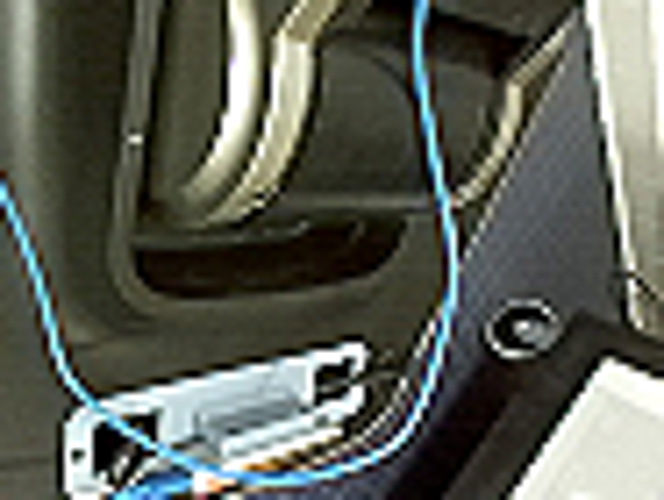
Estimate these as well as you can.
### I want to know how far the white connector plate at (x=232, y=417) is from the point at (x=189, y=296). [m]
0.089

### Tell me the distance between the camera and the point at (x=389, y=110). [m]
0.267

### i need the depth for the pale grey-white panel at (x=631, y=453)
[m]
1.081

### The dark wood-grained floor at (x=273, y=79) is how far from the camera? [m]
Can't see any dark wood-grained floor

